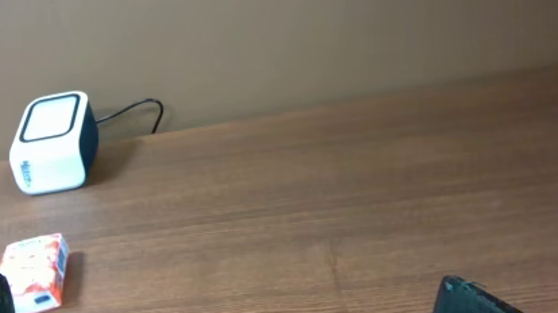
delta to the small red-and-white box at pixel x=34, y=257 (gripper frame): Left by 167 millimeters, down by 183 millimeters, forward by 228 millimeters.
